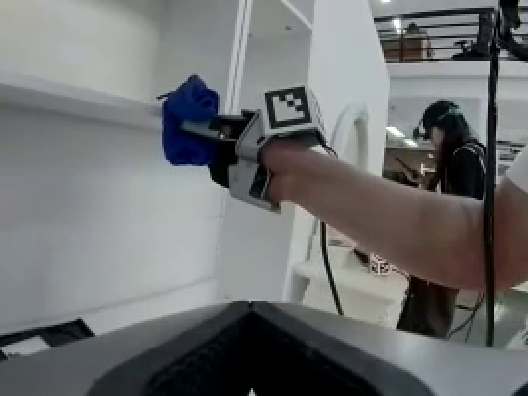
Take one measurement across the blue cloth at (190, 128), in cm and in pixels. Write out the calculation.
Real size ≈ 12.1 cm
Endpoints: (190, 78), (190, 165)
Size in pixels = 165 - 78 = 87 px
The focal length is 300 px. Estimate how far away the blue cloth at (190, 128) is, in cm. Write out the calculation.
Depth = focal length * real size / size in pixels = 300 * 12.1 / 87 = 41.7 cm
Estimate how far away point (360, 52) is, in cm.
185.2
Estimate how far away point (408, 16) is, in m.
4.637
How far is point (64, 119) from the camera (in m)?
0.509
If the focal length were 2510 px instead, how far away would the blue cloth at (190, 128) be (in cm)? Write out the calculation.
Depth = focal length * real size / size in pixels = 2510 * 12.1 / 87 = 349.1 cm
